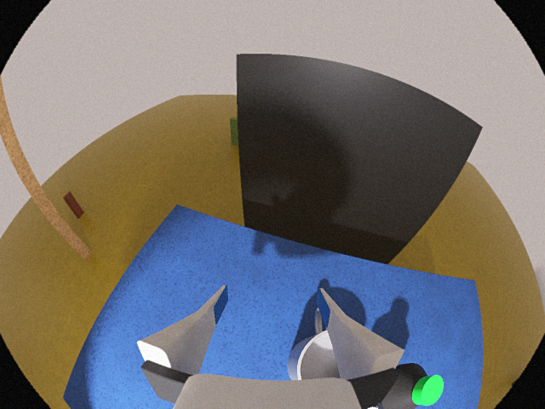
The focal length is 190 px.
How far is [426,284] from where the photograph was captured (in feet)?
0.84

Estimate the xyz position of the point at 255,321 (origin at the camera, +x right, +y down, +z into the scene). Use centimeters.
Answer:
(-2.4, 16.3, 22.5)

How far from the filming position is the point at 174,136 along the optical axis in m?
2.33

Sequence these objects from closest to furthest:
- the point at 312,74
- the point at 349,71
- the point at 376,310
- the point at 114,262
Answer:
the point at 376,310
the point at 349,71
the point at 312,74
the point at 114,262

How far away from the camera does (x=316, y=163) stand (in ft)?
1.91

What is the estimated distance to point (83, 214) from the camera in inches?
47.67

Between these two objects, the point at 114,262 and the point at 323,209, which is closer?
the point at 323,209

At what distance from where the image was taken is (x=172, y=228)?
328 mm

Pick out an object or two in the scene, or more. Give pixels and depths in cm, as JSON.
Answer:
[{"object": "bottle", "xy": [401, 371], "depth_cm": 10.0}]

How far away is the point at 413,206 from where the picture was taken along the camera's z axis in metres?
0.55

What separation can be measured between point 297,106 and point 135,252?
4.358ft

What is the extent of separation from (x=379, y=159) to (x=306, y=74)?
327mm

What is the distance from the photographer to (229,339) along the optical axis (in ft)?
0.67

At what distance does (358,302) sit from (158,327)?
0.31 m

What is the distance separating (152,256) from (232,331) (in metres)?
0.19

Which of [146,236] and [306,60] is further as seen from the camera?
[146,236]

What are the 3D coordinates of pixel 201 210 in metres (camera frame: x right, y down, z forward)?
(-0.545, 0.049, 1.366)

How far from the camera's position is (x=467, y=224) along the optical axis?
1.39 m
